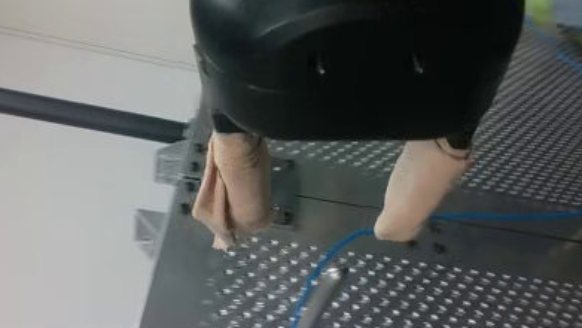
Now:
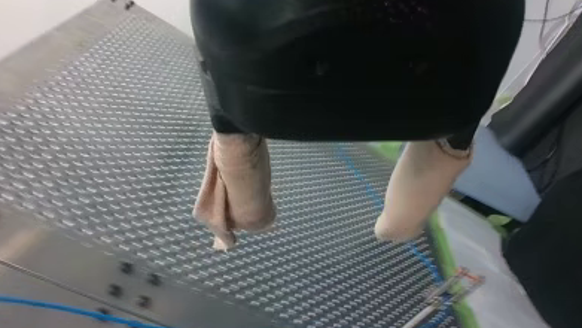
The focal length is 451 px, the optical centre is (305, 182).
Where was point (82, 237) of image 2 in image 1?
[356, 168]
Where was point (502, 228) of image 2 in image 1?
out of view
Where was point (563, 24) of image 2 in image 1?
out of view
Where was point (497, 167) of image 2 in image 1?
out of view
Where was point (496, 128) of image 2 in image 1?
out of view
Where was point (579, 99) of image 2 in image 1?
out of view
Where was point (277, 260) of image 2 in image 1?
[495, 149]
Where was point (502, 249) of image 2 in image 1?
out of view
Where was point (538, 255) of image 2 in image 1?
out of view
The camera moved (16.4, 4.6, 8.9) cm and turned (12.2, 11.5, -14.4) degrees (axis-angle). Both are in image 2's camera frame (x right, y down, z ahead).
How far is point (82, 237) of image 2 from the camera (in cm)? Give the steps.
Match in image 1: (356, 168)
Lens distortion: small
Corrected for the turn = (356, 168) rotated by (-12.2, -11.5, 14.4) degrees = (256, 266)
Disparity in x = 256 - 82 = 174 px
Pixels from centre = 256 - 305 = -49 px
Depth = (focal length * move right - pixels from centre * move ahead) / disparity = (451 * 16.4 - (-49) * 8.9) / 174 = (7396.4 - (-436.1)) / 174 = 7832.5 / 174 = 45.0 cm
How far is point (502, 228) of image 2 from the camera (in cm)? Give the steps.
Match in image 1: out of view, so can't triangulate
Depth by eye: about 127.8 cm
